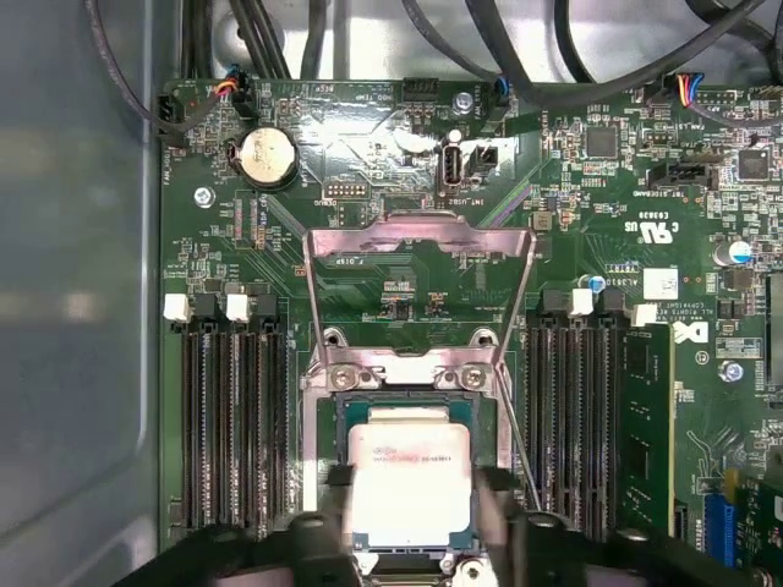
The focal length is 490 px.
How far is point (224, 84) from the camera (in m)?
0.156
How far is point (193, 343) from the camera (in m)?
0.173
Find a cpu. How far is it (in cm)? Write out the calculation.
Pixel: (410, 470)
Edges: (408, 407), (408, 549)
Size in the image = 549 − 407 = 142 px
Physical size ≈ 5.2 cm
Distance from the camera = focal length × physical size / size in the image = 490 × 5.2 / 142 = 17.9 cm
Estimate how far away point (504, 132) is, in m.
0.179
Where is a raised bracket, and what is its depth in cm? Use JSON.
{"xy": [422, 234], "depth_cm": 17.8}
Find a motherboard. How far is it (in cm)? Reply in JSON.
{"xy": [587, 197], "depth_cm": 18.0}
